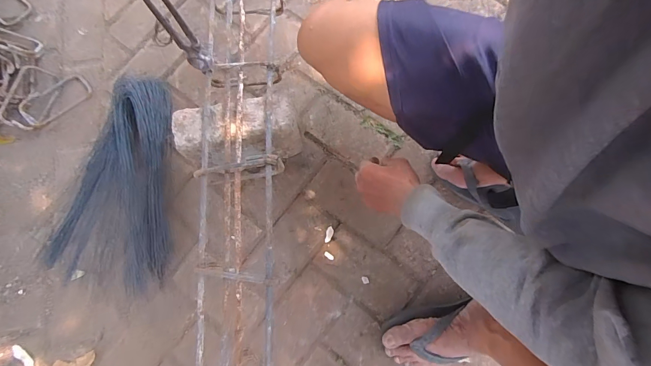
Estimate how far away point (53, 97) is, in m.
0.769
